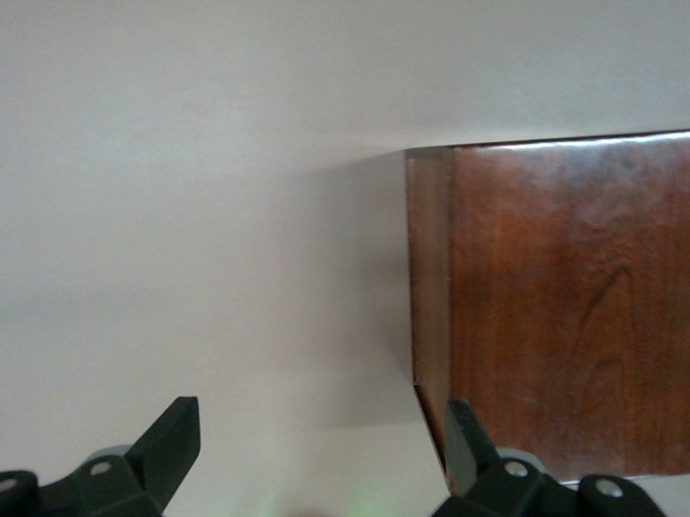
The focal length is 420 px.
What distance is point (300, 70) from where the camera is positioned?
523 mm

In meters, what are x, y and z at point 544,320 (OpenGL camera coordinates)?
(0.181, -0.053, -0.382)

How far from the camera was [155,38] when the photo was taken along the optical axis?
1.672 ft

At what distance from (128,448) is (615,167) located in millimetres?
394

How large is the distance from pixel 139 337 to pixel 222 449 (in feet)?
0.718

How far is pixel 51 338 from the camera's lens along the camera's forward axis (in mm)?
600

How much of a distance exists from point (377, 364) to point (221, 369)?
0.233 metres

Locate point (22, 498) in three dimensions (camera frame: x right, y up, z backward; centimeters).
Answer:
(-7.3, -5.3, -9.3)

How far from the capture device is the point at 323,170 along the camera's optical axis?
0.554 m

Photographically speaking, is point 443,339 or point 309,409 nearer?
point 443,339

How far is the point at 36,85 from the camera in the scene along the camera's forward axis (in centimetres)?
51.9

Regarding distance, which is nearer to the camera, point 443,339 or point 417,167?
point 443,339

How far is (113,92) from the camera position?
52.3cm

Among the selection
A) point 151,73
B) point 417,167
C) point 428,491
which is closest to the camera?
point 417,167

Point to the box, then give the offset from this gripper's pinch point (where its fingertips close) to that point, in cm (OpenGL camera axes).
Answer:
(562, 301), offset (20.5, 2.8, -21.4)

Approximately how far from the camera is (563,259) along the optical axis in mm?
369

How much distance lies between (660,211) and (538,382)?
0.614 ft

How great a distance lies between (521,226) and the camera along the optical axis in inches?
14.21
